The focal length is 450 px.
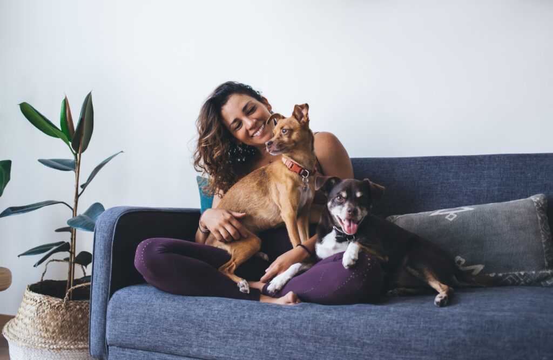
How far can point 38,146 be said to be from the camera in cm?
351

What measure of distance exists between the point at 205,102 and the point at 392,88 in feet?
3.61

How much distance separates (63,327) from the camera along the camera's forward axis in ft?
7.63

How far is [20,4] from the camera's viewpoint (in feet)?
11.7

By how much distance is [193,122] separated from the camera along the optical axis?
3.19m

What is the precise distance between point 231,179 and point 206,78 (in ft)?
3.13

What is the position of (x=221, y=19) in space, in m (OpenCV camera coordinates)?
(-0.39, -1.12, 3.14)

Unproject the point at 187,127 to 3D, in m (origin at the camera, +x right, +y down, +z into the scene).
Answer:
(-0.64, -0.38, 3.21)

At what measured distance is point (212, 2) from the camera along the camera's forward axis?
10.4 ft

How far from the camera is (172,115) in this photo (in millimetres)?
3250

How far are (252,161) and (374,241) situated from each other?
44.5 inches

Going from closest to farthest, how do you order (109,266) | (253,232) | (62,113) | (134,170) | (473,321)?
(473,321)
(109,266)
(253,232)
(62,113)
(134,170)

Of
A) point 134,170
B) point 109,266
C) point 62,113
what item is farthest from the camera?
point 134,170

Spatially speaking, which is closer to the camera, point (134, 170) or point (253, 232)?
point (253, 232)

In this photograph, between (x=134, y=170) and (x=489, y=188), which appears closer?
(x=489, y=188)

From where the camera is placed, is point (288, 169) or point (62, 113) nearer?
point (288, 169)

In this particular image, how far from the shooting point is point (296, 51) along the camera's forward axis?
9.56 feet

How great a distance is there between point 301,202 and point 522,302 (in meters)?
1.02

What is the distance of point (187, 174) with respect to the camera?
10.6 ft

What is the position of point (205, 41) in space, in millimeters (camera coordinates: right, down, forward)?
(-503, -980, 3178)

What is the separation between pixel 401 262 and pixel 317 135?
84 cm

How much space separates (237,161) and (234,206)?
0.44 meters

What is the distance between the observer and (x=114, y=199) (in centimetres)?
339
